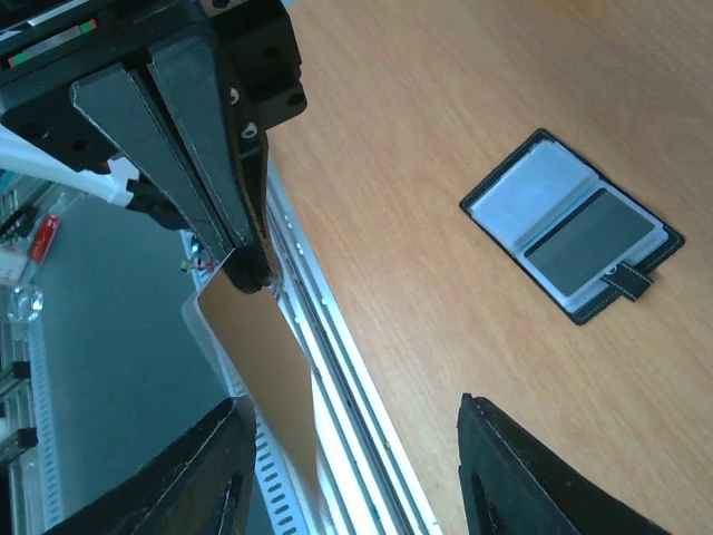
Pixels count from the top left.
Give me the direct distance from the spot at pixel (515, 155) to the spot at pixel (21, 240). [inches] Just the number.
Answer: 35.0
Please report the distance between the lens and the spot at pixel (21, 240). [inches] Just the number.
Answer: 32.5
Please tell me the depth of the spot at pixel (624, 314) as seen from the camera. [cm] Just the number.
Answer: 34.6
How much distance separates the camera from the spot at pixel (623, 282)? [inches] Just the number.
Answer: 13.2
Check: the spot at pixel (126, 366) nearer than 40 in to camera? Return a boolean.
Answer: True
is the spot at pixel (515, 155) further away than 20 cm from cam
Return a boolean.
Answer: True
